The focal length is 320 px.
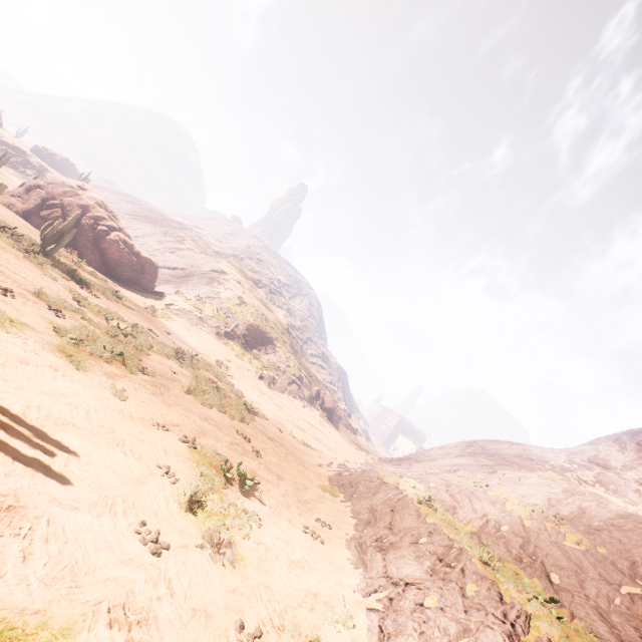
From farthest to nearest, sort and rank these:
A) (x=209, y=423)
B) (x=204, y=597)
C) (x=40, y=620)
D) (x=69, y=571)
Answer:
(x=209, y=423)
(x=204, y=597)
(x=69, y=571)
(x=40, y=620)

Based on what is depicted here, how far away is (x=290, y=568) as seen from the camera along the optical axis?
290 inches

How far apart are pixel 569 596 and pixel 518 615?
369 centimetres

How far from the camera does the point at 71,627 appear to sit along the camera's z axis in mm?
3488

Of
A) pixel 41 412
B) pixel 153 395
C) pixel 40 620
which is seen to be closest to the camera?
pixel 40 620

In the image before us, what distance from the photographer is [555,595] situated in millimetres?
9461

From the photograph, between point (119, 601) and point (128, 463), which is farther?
point (128, 463)

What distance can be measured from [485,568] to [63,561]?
10145 mm

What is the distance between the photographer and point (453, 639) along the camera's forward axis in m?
6.67

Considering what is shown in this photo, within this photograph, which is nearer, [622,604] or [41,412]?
[41,412]

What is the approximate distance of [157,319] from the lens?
81.2 ft

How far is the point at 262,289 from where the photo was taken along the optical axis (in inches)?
2451

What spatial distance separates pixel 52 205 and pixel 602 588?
3634cm

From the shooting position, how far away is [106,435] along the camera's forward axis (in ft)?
23.1

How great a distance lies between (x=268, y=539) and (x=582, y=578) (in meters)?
10.4

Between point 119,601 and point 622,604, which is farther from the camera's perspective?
point 622,604

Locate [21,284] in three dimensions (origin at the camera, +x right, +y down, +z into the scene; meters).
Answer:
(-10.65, -1.30, 11.42)

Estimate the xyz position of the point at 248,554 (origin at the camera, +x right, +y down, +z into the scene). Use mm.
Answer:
(-1534, 4918, 6770)

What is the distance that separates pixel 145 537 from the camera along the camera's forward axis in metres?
5.32

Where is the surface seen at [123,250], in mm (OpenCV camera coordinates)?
(-16359, -5869, 26641)

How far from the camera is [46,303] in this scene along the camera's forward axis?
11.6m

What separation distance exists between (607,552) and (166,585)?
1559cm

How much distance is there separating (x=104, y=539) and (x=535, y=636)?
8980 mm
